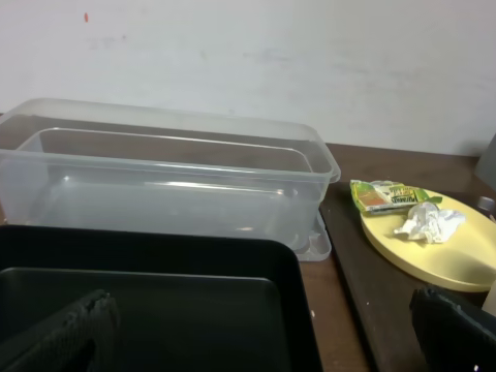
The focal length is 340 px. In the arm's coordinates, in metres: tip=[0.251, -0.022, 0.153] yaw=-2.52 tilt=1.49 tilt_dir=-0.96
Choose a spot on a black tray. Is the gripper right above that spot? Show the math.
Black tray: at (208, 292)
Where the gripper would land: below the image
Offset right in the image ~ -0.021 m
Offset up in the image ~ 0.146 m
Image right, in the arm's axes = (cos(yaw), sin(yaw)) = (cos(-2.52), sin(-2.52)) = (-0.813, -0.582)
Image up, in the arm's axes = (-sin(yaw), cos(yaw)) = (0.582, -0.813)
Move = offset right * image right + offset up * image up = -0.021 * (-0.813, -0.582) + 0.146 * (0.582, -0.813) = (0.102, -0.106) m
Target = tip + move = (0.251, -0.022) + (0.102, -0.106) = (0.353, -0.128) m
Distance to move = sqrt(0.102**2 + (-0.106)**2) = 0.147 m
Lined up (within 0.02 m)? 0.147 >= 0.02, so no
